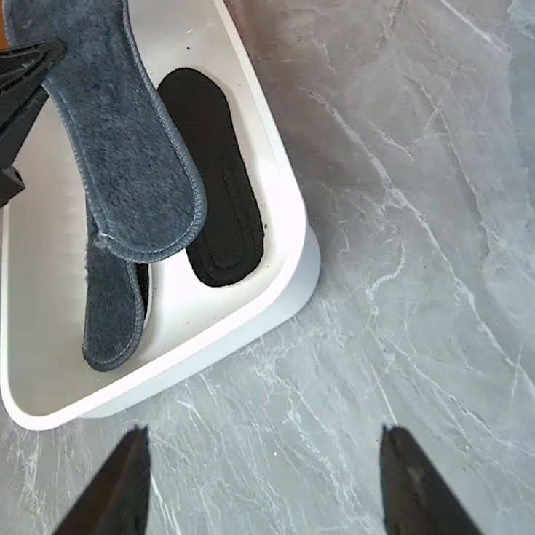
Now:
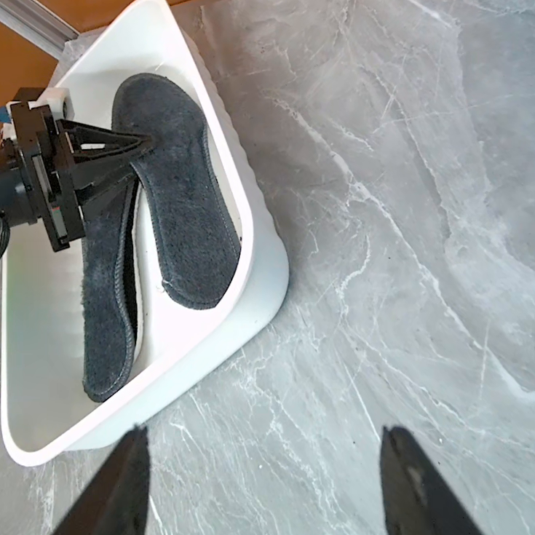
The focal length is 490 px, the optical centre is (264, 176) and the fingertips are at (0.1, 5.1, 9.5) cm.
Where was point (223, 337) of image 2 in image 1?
[244, 324]
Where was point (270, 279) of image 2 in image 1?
[300, 273]
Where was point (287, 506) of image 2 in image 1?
[302, 495]
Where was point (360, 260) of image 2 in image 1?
[393, 265]
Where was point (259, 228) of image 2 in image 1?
[292, 221]
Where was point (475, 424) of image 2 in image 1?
[502, 436]
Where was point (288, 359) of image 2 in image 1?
[311, 352]
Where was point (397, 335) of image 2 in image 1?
[427, 342]
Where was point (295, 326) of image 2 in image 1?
[320, 320]
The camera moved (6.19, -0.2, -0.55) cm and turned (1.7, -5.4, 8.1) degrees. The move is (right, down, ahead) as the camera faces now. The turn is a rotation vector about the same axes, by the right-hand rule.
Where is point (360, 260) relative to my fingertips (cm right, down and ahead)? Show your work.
Match in image 1: (393, 265)
Lens distortion: small
Corrected for the turn = (393, 265) rotated by (-1.7, 5.4, -8.1) degrees = (457, 260)
Disparity in x = 457 - 360 = 97 px
Pixels from centre = 457 - 264 = 193 px
Depth = (focal length * move right - pixels from centre * move ahead) / disparity = (490 * 6.19 - 193 * (-0.55)) / 97 = (3033.1 - (-106.15)) / 97 = 3139.25 / 97 = 32.4 cm
Right of the camera ≈ 6.4 cm
Down from the camera ≈ 5.2 cm
Offset = (right, down, depth) - fingertips = (6.4, 5.2, 32.4) - (0.1, 5.1, 9.5) = (6.3, 0.1, 22.9) cm
Between the fingers? no
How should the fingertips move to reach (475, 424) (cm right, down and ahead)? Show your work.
Match in image 1: (502, 436)
Lens distortion: small
Corrected for the turn = (502, 436) rotated by (-1.7, 5.4, -8.1) degrees = (605, 428)
Disparity in x = 605 - 475 = 130 px
Pixels from centre = 605 - 264 = 341 px
Depth = (focal length * move right - pixels from centre * move ahead) / disparity = (490 * 6.19 - 341 * (-0.55)) / 130 = (3033.1 - (-187.55)) / 130 = 3220.65 / 130 = 24.8 cm
Right of the camera ≈ 10.7 cm
Down from the camera ≈ 11.7 cm
Offset = (right, down, depth) - fingertips = (10.7, 11.7, 24.8) - (0.1, 5.1, 9.5) = (10.6, 6.6, 15.3) cm
Between the fingers? no
